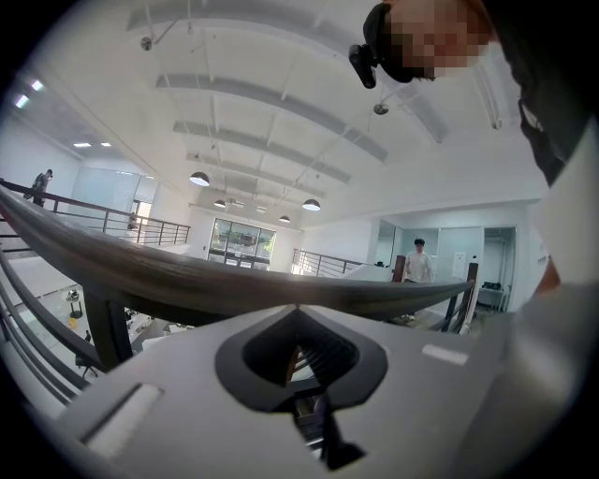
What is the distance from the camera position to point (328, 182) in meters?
4.544

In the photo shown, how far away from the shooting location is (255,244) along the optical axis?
7.193 meters

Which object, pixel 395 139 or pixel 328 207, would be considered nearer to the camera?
pixel 395 139

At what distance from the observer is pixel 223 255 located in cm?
665.0

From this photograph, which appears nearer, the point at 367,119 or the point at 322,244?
the point at 367,119

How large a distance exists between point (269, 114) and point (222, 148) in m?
1.932

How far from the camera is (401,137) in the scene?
2166 millimetres

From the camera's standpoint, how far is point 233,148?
3.445 m

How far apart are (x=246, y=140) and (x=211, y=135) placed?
3.049ft

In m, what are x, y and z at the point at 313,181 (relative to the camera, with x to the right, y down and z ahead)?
(0.524, -1.959, 4.653)

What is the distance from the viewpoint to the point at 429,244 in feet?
10.551

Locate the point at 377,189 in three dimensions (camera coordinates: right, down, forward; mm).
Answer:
(1963, -1191, 3109)

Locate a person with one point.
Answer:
(417, 264)

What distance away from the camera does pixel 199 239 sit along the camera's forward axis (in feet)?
19.729

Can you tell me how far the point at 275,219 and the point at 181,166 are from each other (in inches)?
181.27

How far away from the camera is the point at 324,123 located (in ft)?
7.516

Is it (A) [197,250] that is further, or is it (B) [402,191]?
(A) [197,250]

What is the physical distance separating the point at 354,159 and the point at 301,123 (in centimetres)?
162.2
